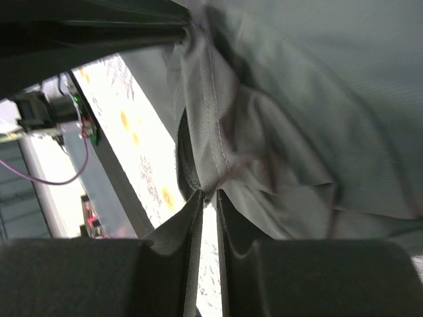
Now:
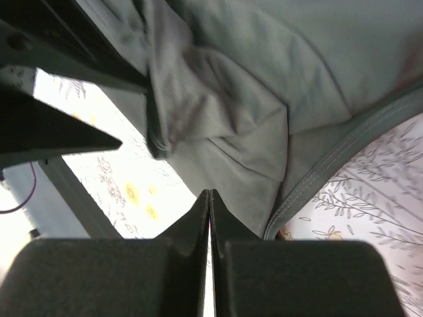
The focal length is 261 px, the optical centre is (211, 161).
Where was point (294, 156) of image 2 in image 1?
[336, 231]
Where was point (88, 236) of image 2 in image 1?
[128, 219]
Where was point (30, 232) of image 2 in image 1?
[81, 197]
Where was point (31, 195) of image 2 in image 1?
[84, 167]
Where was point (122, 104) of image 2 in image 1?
[167, 118]
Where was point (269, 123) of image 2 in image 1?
[314, 191]
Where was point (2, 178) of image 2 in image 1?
[62, 143]
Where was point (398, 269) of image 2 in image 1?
out of view
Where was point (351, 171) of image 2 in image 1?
hidden
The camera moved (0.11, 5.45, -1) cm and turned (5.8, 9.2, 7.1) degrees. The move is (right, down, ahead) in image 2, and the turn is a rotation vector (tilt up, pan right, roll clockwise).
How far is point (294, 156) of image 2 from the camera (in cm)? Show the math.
Same point in image 1: (336, 231)
Lens distortion: small
Corrected for the turn = (336, 231) rotated by (-5.8, -9.2, -7.1) degrees = (299, 242)
Parallax in y = 242 - 156 = 86 px
Pixels from centre = 242 - 161 = 81 px
Depth = (focal length * move down - pixels from centre * move ahead) / parallax = (261 * 5.45 - 81 * (-1)) / 86 = (1422.45 - (-81)) / 86 = 1503.45 / 86 = 17.5 cm
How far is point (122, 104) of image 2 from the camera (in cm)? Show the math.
Same point in image 1: (167, 118)
Lens distortion: small
Corrected for the turn = (167, 118) rotated by (-5.8, -9.2, -7.1) degrees = (120, 152)
Parallax in y = 152 - 104 = 48 px
Pixels from centre = 152 - 161 = -9 px
Depth = (focal length * move down - pixels from centre * move ahead) / parallax = (261 * 5.45 - (-9) * (-1)) / 48 = (1422.45 - 9) / 48 = 1413.45 / 48 = 29.4 cm
